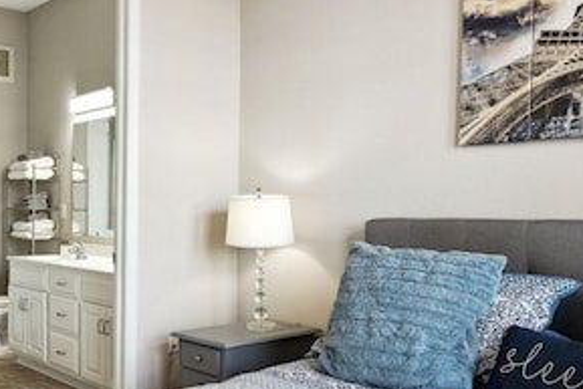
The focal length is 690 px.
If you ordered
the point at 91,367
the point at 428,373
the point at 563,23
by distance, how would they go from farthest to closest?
the point at 91,367 → the point at 563,23 → the point at 428,373

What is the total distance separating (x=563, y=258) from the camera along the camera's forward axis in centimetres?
236

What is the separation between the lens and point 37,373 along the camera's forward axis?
438 centimetres

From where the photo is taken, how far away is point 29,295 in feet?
14.5

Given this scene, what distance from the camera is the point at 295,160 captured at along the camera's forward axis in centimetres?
342

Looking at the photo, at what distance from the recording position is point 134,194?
10.7ft

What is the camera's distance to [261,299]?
10.8ft

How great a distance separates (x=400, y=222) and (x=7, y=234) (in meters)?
3.67

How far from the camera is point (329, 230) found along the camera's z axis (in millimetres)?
3259

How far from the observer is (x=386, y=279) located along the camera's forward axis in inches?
87.8

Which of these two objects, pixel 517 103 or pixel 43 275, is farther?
pixel 43 275

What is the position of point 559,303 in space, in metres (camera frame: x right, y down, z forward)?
(0.82, 0.34, 2.25)

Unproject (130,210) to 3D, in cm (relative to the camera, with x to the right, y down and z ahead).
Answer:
(-78, 8, 325)

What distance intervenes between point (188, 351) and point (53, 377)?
67.0 inches

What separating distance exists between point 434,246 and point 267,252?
1.08 meters

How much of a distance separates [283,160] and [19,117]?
9.52 ft

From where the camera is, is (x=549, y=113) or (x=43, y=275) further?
(x=43, y=275)

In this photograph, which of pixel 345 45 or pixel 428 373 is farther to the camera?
pixel 345 45

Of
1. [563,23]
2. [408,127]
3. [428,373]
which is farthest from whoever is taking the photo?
[408,127]

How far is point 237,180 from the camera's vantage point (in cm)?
373

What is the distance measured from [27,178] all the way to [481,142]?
367 centimetres

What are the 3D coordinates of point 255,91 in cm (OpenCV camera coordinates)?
(-20, -54, 364)

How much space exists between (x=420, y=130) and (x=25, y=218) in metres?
3.54
